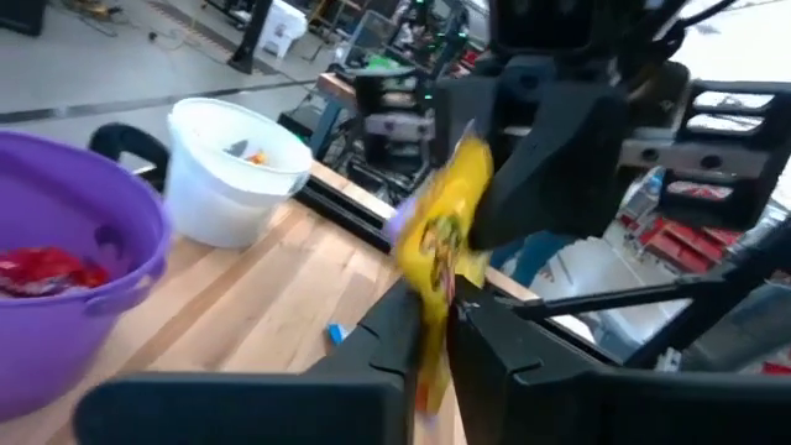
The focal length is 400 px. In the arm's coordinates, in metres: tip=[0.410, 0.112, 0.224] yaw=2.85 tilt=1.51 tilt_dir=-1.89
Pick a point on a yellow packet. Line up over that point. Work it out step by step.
Yellow packet: pixel (441, 241)
Where the gripper would land: (435, 295)
Error right in the picture ≈ -0.009 m
Error up in the picture ≈ -0.007 m (as if seen from straight overhead; perspective puts the point's pixel above the landing spot)
Picture right, in the arm's axes = (cos(yaw), sin(yaw)) = (cos(2.85), sin(2.85)) = (-0.958, 0.287)
Picture up, in the arm's axes = (-sin(yaw), cos(yaw)) = (-0.287, -0.958)
Move = error right × picture right + error up × picture up = -0.009 × (-0.958, 0.287) + (-0.007) × (-0.287, -0.958) = (0.011, 0.004) m
Goal = tip + move = (0.410, 0.112) + (0.011, 0.004) = (0.421, 0.116) m
Length of the move = √(0.011² + 0.004²) = 0.012 m
Lined up already (within 0.02 m)? 0.012 < 0.02, so yes
